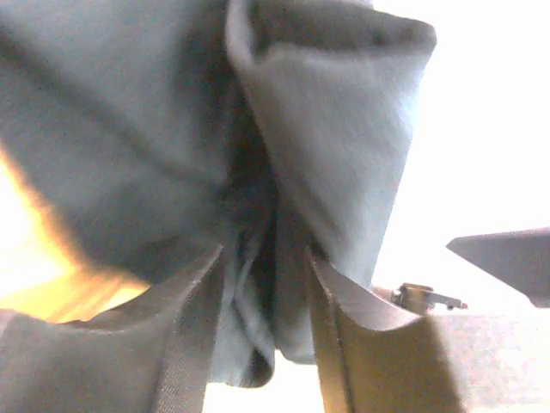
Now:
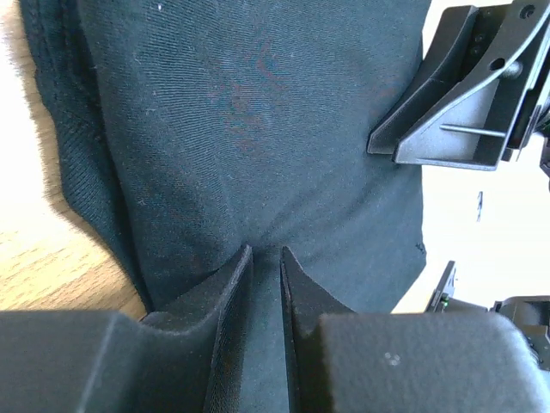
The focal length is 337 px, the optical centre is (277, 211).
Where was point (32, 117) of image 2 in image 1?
out of view
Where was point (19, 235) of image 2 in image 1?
out of view
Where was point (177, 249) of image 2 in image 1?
moved
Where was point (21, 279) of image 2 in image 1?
out of view
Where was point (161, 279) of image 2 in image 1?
moved
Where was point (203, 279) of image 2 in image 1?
on the gripper
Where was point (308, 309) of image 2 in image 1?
on the gripper
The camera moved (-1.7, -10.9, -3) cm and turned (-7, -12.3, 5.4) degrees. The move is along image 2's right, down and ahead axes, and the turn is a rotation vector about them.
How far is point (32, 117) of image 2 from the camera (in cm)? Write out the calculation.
In image 1: out of view, so can't triangulate
Depth ≈ 8.7 cm
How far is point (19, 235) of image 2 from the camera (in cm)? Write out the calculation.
In image 1: out of view, so can't triangulate
Depth ≈ 8.8 cm
